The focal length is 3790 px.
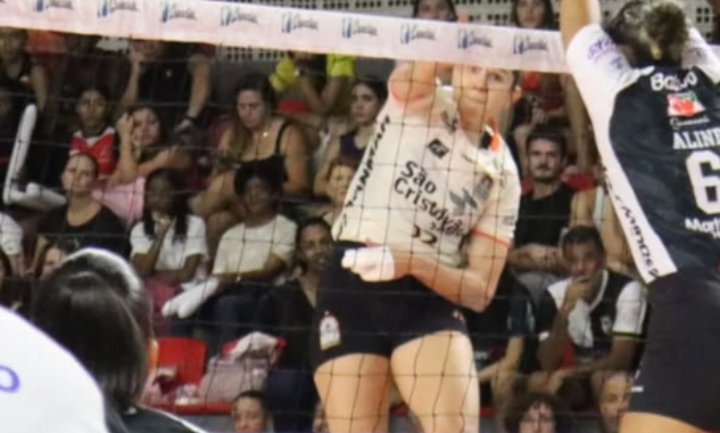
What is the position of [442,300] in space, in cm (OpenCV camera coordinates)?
(26, 27, 1193)

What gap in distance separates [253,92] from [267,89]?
0.30m

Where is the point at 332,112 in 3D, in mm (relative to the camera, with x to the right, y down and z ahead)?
(-140, -524, 19043)

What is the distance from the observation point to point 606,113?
1004 cm

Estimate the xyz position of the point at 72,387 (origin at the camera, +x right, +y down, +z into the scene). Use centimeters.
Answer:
(-28, 16, 365)

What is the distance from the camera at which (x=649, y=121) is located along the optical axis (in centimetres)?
991

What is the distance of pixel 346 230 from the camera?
1217 cm

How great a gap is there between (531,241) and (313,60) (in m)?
2.03

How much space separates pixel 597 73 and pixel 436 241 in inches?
81.8

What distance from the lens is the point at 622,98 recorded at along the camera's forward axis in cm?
998

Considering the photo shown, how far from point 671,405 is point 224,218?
884cm

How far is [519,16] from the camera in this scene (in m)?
18.3

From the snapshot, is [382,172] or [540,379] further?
[540,379]

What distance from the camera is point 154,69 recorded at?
19.5 m

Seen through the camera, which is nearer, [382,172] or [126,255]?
[382,172]

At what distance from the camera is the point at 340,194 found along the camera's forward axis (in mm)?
17406

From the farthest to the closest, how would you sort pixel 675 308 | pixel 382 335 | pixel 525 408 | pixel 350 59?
pixel 350 59 → pixel 525 408 → pixel 382 335 → pixel 675 308

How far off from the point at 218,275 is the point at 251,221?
24.7 inches

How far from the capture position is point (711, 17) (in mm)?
21237

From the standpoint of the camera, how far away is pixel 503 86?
12.3 m

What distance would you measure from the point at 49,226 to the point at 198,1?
607cm

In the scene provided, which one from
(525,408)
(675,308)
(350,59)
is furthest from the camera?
(350,59)
